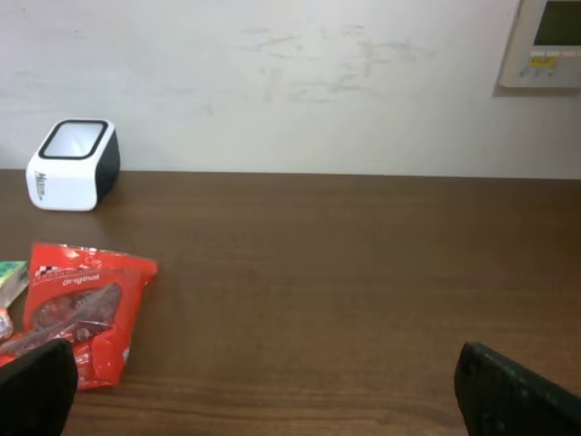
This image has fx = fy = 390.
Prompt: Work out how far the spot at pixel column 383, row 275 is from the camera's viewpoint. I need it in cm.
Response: 41.1cm

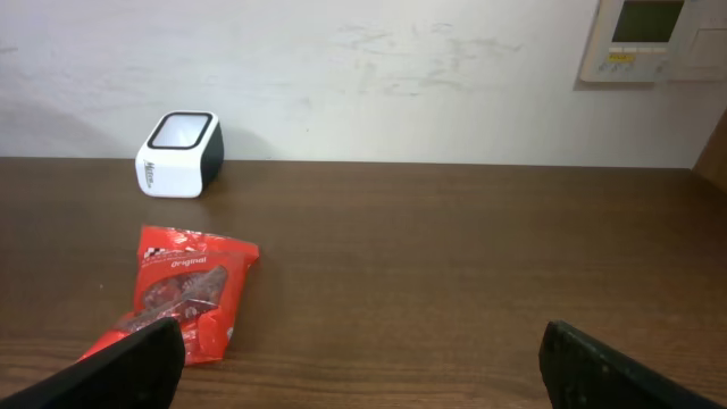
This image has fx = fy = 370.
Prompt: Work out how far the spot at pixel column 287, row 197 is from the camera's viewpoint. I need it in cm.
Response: 52.1cm

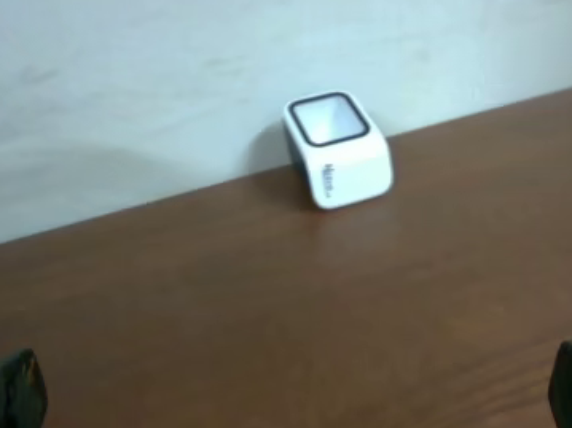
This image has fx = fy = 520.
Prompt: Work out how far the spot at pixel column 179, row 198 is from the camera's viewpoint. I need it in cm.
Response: 62.8cm

